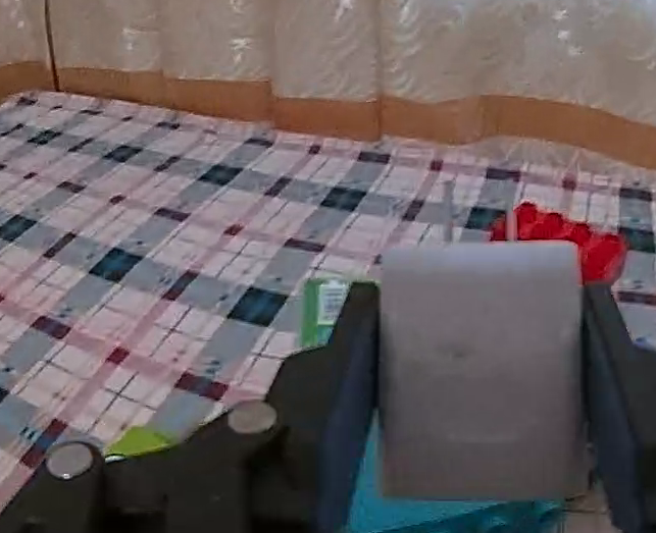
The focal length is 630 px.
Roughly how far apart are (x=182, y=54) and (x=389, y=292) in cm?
39.9

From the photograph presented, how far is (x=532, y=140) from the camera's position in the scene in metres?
0.394

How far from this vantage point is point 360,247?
319 millimetres

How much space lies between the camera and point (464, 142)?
40.4cm

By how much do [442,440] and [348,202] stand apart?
26.7cm

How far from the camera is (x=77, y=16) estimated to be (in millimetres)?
465

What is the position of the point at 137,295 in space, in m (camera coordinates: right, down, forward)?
(-0.091, 0.016, 0.288)

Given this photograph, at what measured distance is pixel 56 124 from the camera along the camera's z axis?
460 millimetres

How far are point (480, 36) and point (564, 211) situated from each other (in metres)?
0.128

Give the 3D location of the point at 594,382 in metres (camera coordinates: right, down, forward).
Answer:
(0.040, 0.020, 0.091)

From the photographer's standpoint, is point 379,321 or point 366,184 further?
point 366,184

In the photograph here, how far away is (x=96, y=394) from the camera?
0.236 m

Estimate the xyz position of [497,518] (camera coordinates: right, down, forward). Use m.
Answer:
(0.042, 0.070, 0.157)

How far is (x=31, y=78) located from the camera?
1.707 ft

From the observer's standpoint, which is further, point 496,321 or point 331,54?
point 331,54

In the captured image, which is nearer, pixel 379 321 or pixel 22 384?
pixel 379 321

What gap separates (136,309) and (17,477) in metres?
0.103

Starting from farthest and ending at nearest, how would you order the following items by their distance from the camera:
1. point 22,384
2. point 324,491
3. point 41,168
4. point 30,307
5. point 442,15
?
point 41,168 > point 442,15 > point 30,307 > point 22,384 > point 324,491

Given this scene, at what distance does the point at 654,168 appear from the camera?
36.6cm

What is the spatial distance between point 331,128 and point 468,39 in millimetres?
114

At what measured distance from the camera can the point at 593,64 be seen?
1.177 ft

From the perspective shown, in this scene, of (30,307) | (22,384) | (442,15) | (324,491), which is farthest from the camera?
(442,15)
